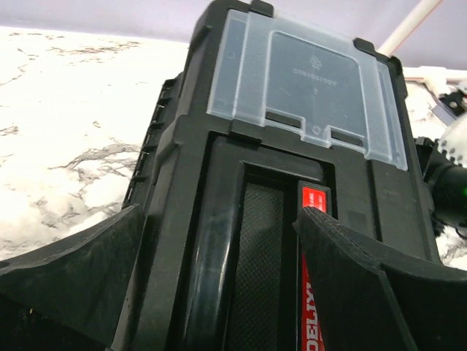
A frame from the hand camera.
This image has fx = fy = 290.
Question: Estimate how much forward motion is left before the fingertips draw even with the red label at pixel <314, 197>.
Answer: 1.7 centimetres

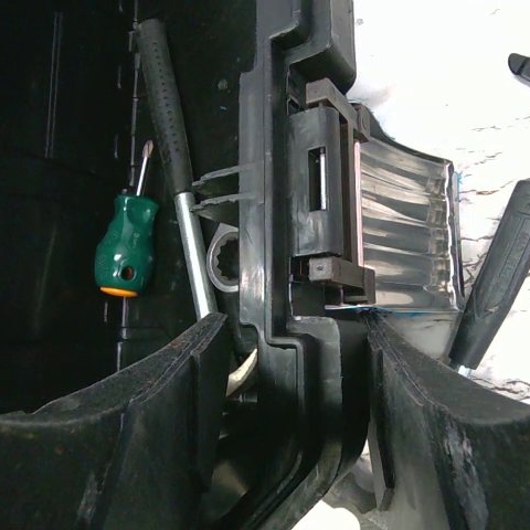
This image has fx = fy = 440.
Question: Estimate how much forward motion is left before the fingertips draw even with the green screwdriver at pixel <125, 251>.
Options: 8.9 centimetres | 5.8 centimetres
Answer: 8.9 centimetres

